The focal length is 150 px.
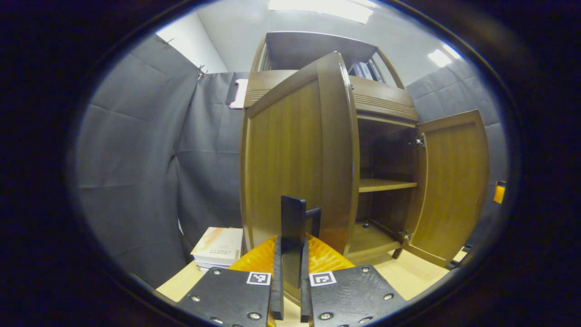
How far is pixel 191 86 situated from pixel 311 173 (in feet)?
4.207

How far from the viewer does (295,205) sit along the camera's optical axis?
0.113m

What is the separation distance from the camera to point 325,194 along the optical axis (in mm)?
139

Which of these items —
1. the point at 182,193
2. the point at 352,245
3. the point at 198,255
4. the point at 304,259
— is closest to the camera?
the point at 304,259

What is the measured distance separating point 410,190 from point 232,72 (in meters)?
1.590

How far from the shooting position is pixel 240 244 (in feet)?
1.565

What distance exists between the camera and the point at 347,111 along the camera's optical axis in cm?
11.9

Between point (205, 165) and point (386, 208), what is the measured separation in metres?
1.089

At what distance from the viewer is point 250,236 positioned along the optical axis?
343mm

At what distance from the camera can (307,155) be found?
0.530 feet

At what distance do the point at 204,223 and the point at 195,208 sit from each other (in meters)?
0.137

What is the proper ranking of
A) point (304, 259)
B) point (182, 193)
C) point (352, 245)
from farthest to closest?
point (182, 193) → point (352, 245) → point (304, 259)

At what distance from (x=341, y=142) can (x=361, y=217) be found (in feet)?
2.597

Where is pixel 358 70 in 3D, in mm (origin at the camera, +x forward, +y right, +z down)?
(547, 365, -580)

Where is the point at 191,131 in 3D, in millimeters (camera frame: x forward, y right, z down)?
(815, -680, -273)

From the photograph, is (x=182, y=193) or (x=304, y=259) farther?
(x=182, y=193)

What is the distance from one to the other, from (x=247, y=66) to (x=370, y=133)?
2.615 metres

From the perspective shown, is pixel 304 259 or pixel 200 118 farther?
pixel 200 118

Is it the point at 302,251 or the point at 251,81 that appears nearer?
the point at 302,251

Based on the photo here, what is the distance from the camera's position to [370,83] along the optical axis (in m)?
0.373

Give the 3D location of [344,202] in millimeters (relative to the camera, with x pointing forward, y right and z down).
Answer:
(122, 49, 38)

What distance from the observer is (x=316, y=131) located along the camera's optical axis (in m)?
0.151

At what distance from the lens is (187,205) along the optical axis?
75.8 centimetres
